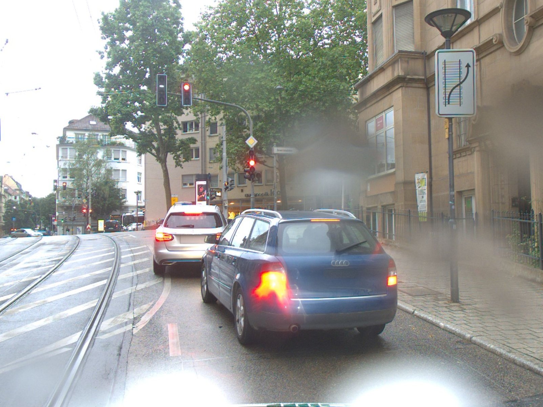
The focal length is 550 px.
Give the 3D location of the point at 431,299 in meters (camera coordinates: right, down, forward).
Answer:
(2.47, 1.42, 8.44)

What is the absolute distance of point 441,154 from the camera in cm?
1766

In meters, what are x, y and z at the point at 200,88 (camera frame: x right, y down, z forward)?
(-6.85, -10.63, 52.93)

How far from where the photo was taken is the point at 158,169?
6561 cm

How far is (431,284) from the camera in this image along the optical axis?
9.81 metres

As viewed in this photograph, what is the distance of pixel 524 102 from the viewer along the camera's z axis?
488 inches

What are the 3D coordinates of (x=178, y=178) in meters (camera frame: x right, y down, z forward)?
(-10.97, -2.76, 64.53)

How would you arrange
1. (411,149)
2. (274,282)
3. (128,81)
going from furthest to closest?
(128,81) → (411,149) → (274,282)

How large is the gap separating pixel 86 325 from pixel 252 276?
2.49 meters

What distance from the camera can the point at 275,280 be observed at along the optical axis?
17.9 feet

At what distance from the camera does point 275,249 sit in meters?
5.59

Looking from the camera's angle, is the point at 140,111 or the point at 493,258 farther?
the point at 140,111

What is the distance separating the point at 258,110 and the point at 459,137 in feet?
110

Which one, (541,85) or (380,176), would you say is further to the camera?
(380,176)

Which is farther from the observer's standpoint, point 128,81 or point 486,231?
point 128,81

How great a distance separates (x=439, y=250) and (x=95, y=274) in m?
8.57

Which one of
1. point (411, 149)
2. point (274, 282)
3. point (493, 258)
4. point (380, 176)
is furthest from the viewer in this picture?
point (380, 176)

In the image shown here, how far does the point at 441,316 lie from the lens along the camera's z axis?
288 inches

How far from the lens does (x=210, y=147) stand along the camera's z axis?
2487 inches

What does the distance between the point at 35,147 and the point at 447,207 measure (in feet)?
87.9

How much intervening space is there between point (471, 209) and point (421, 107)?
3.78 metres

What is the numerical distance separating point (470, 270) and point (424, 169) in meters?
7.24

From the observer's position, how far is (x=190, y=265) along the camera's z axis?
11442 mm
